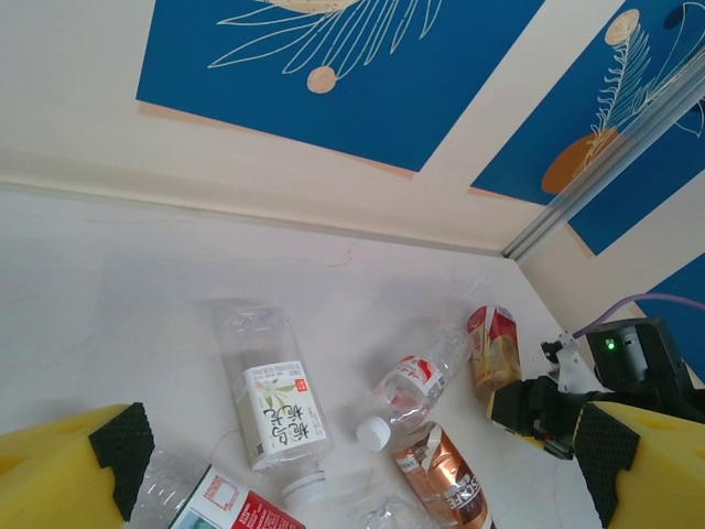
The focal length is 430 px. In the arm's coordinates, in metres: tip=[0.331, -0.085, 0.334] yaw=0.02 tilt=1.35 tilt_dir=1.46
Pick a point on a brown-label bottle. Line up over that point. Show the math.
Brown-label bottle: pixel (441, 474)
Where the gripper would land: below the image
Gap right in the image ≈ 0.237 m
Gap up in the image ≈ 0.142 m
Image right, in the arm's axes = (cos(yaw), sin(yaw)) = (cos(0.02), sin(0.02)) = (1.000, 0.020)
Image up, in the arm's axes = (-sin(yaw), cos(yaw)) = (-0.020, 1.000)
Move = gap right · image right + gap up · image up = 0.237 · (1.000, 0.020) + 0.142 · (-0.020, 1.000) = (0.234, 0.147) m
Target = tip + move = (0.331, -0.085) + (0.234, 0.147) = (0.565, 0.062) m
Distance to move = √(0.234² + 0.147²) = 0.276 m
Already lined up (within 0.02 m)? 0.276 ≥ 0.02, so no
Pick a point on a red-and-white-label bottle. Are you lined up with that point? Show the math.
Red-and-white-label bottle: pixel (413, 380)
Where the gripper would land: below the image
Gap right in the image ≈ 0.206 m
Gap up in the image ≈ 0.232 m
Image right, in the arm's axes = (cos(yaw), sin(yaw)) = (cos(0.02), sin(0.02)) = (1.000, 0.020)
Image up, in the arm's axes = (-sin(yaw), cos(yaw)) = (-0.020, 1.000)
Move = gap right · image right + gap up · image up = 0.206 · (1.000, 0.020) + 0.232 · (-0.020, 1.000) = (0.201, 0.236) m
Target = tip + move = (0.331, -0.085) + (0.201, 0.236) = (0.532, 0.151) m
Distance to move = √(0.201² + 0.236²) = 0.310 m
Lined up (within 0.02 m)? 0.310 ≥ 0.02, so no
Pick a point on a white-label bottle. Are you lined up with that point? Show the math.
White-label bottle: pixel (275, 408)
Where the gripper would land: below the image
Gap right in the image ≈ 0.060 m
Gap up in the image ≈ 0.166 m
Image right, in the arm's axes = (cos(yaw), sin(yaw)) = (cos(0.02), sin(0.02)) = (1.000, 0.020)
Image up, in the arm's axes = (-sin(yaw), cos(yaw)) = (-0.020, 1.000)
Move = gap right · image right + gap up · image up = 0.060 · (1.000, 0.020) + 0.166 · (-0.020, 1.000) = (0.057, 0.167) m
Target = tip + move = (0.331, -0.085) + (0.057, 0.167) = (0.388, 0.082) m
Distance to move = √(0.057² + 0.167²) = 0.176 m
Lined up (within 0.02 m)? 0.176 ≥ 0.02, so no
